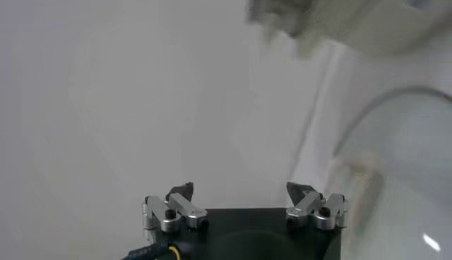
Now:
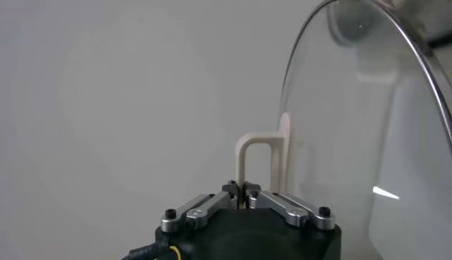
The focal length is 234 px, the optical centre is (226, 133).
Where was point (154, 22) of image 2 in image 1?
out of view
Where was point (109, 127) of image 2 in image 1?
[81, 75]
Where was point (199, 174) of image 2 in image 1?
[151, 132]
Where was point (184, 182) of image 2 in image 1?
[137, 136]
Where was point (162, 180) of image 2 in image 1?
[118, 131]
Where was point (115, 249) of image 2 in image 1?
[63, 186]
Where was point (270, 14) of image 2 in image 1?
[234, 10]
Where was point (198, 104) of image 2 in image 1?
[162, 71]
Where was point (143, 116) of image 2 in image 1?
[114, 71]
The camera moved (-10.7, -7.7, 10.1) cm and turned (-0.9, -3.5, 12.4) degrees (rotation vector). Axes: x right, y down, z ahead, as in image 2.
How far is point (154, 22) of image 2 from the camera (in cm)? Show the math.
Same point in image 1: out of view, so can't triangulate
Depth: about 53.9 cm
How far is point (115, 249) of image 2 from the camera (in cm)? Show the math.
Same point in image 1: (63, 186)
Lens distortion: small
With the camera's turn undone = (63, 186) rotated by (0.9, 3.5, -12.4) degrees = (98, 211)
Disparity in y = 211 - 249 = -38 px
Pixels from centre = 211 - 133 = 78 px
Depth = (focal length * move down - pixels from centre * move ahead) / disparity = (234 * (-7.7) - 78 * 10.1) / (-38) = (-1801.8 - 787.8) / (-38) = -2589.6 / (-38) = 68.1 cm
